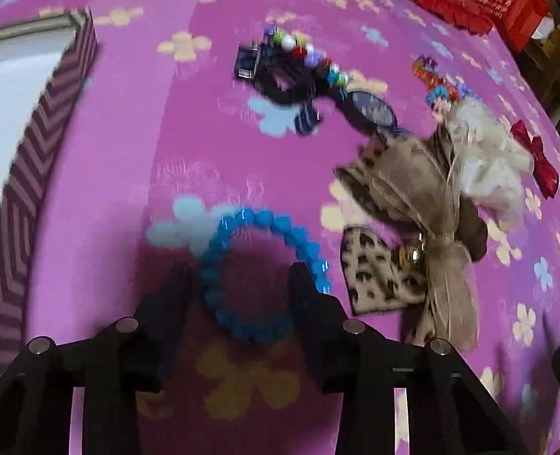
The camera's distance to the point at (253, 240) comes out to 14.3 centimeters.
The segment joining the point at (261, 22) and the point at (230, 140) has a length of 15.0 centimeters.
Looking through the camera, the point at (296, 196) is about 15.9 centimeters away.
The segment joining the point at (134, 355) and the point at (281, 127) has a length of 15.0 centimeters.
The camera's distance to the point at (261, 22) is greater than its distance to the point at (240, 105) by 5.0 centimeters.
